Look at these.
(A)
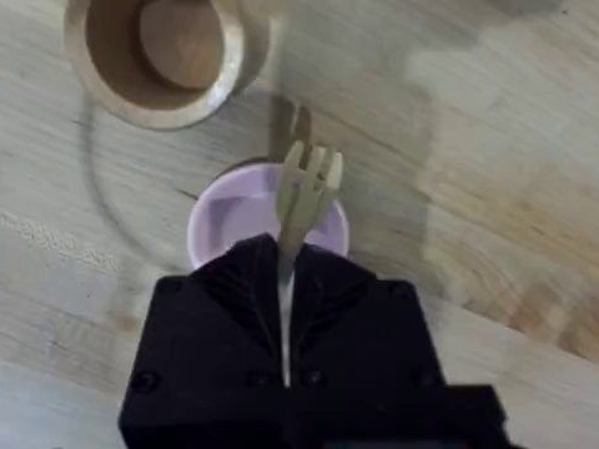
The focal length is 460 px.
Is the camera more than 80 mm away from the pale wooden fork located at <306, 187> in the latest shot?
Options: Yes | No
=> Yes
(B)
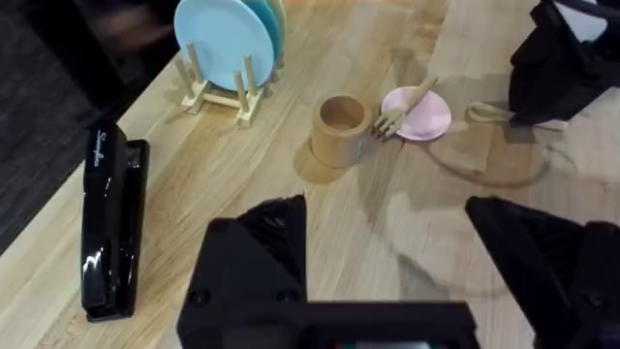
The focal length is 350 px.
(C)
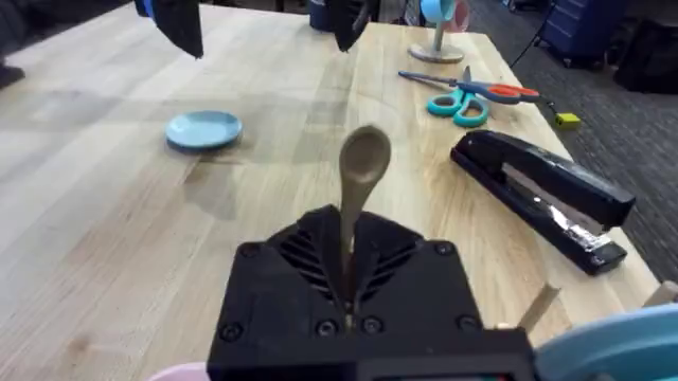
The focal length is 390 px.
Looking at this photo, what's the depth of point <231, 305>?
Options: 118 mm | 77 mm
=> 118 mm
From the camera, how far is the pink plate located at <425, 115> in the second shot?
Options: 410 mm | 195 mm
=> 410 mm
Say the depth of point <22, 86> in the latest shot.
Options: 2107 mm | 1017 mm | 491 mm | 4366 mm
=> 491 mm
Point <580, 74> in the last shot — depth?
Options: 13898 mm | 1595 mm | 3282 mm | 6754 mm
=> 3282 mm
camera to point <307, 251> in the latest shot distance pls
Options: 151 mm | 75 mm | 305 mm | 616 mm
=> 151 mm
